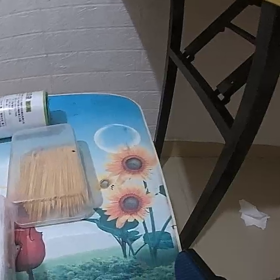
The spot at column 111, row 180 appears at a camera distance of 8 in.
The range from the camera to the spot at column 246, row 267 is 30 in.
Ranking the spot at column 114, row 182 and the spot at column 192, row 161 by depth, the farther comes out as the spot at column 192, row 161.
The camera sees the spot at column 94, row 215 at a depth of 7 in.
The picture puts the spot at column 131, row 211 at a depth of 8 in.
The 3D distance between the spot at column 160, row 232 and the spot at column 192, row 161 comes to 36 in.
